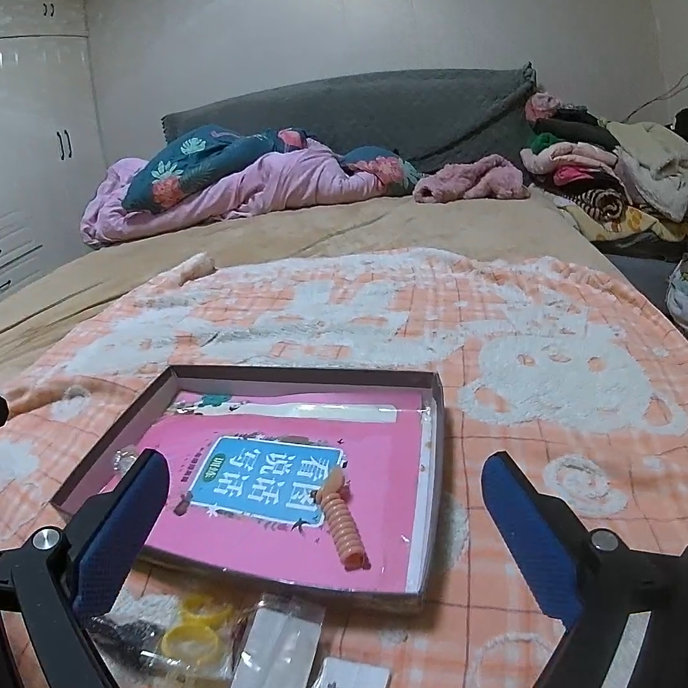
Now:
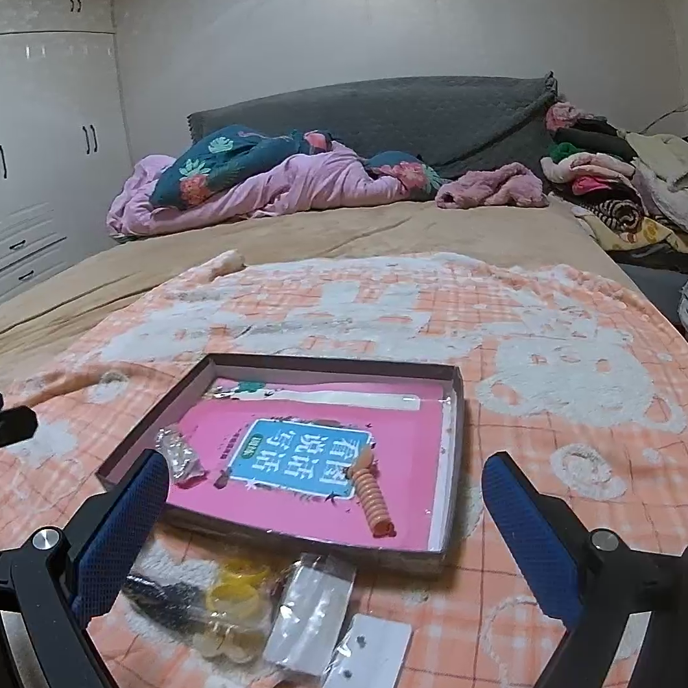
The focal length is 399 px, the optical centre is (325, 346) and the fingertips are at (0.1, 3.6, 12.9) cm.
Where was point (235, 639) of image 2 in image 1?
[196, 683]
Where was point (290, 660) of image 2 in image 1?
out of view
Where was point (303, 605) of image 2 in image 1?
[265, 651]
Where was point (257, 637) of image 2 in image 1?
[220, 682]
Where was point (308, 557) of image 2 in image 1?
[270, 598]
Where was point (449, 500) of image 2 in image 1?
[429, 525]
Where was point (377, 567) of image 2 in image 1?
[348, 607]
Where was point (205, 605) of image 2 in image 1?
[161, 650]
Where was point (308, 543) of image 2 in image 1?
[270, 584]
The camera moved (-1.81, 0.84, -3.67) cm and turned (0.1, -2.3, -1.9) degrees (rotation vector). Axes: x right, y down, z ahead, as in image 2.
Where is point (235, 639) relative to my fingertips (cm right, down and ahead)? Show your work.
Match in image 1: (196, 683)
Lens distortion: too large to triangulate
Depth ~ 19.7 cm
Right of the camera ~ -5.7 cm
Down from the camera ~ 18.5 cm
From the fingertips = (right, down, depth) - fingertips = (-5.7, 18.5, 19.7) - (0.1, 3.6, 12.9) = (-5.8, 14.9, 6.8) cm
Is that point where the fingertips would close? no
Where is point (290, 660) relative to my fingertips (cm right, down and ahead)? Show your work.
Match in image 1: out of view, so can't triangulate
Depth ~ 18.1 cm
Right of the camera ~ -2.1 cm
Down from the camera ~ 18.6 cm
From the fingertips = (right, down, depth) - fingertips = (-2.1, 18.6, 18.1) - (0.1, 3.6, 12.9) = (-2.2, 15.0, 5.2) cm
Is that point where the fingertips would close? no
